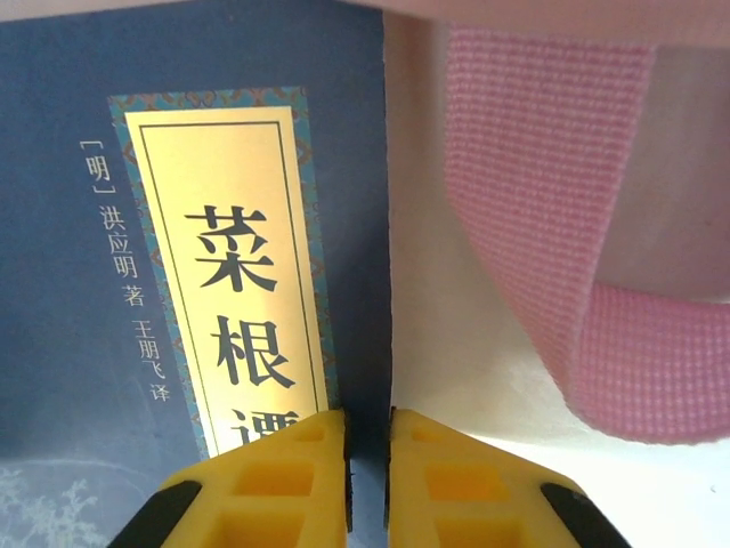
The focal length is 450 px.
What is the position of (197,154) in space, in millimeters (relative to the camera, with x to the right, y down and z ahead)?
(-27, -19, 72)

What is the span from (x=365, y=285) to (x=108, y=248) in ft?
0.164

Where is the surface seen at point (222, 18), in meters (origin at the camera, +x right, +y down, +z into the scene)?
(-0.020, -0.036, 0.064)

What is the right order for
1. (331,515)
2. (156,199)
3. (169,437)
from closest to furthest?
(331,515) → (156,199) → (169,437)

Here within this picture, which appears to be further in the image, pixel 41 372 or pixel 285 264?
pixel 41 372

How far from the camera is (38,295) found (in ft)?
0.305

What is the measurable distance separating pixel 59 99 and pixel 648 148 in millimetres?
93

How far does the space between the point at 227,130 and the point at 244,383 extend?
4.8 cm

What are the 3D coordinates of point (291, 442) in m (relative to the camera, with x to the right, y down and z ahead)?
(-0.012, 0.029, 0.076)

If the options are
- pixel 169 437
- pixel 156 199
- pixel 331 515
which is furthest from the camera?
pixel 169 437

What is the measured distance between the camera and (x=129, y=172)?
7.7 cm

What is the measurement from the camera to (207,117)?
0.069 metres

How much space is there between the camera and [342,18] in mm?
61

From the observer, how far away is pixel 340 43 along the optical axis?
0.199 ft

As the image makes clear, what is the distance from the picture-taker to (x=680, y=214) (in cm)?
6.6

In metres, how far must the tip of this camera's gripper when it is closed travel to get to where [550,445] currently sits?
0.038

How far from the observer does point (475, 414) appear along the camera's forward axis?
95mm

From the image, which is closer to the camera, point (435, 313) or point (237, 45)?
point (237, 45)

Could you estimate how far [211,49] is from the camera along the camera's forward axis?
6.4 centimetres

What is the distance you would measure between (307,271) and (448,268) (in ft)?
0.086

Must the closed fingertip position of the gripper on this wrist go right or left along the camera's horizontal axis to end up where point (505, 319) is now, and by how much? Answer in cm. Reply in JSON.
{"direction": "right", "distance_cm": 2.6}

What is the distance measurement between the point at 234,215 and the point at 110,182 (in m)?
0.024

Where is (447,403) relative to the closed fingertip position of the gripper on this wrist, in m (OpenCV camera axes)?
(0.017, -0.006, 0.001)

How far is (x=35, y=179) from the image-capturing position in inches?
3.21

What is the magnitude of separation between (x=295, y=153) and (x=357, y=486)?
0.068 meters

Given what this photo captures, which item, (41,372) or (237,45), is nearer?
(237,45)

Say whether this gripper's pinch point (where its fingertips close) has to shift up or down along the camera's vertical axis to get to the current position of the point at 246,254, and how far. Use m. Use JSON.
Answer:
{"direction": "up", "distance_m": 0.037}
